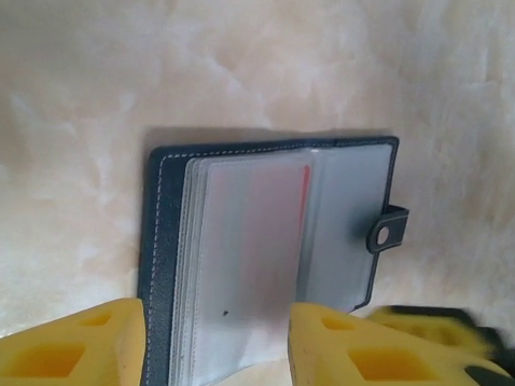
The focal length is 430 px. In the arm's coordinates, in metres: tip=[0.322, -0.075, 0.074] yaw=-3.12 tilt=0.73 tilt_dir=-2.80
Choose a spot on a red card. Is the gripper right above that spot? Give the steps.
Red card: at (253, 233)
Where the gripper would land: (95, 234)
Error right in the image ≈ 0.065 m
Error up in the image ≈ -0.013 m
Image right, in the arm's axes = (cos(yaw), sin(yaw)) = (cos(-3.12), sin(-3.12)) = (-1.000, -0.022)
Image up, in the arm's axes = (-sin(yaw), cos(yaw)) = (0.022, -1.000)
Move = error right × image right + error up × image up = 0.065 × (-1.000, -0.022) + (-0.013) × (0.022, -1.000) = (-0.065, 0.012) m
Target = tip + move = (0.322, -0.075) + (-0.065, 0.012) = (0.257, -0.063) m
Distance to move = √((-0.065)² + 0.012²) = 0.066 m
Lined up (within 0.02 m)? 0.066 ≥ 0.02, so no
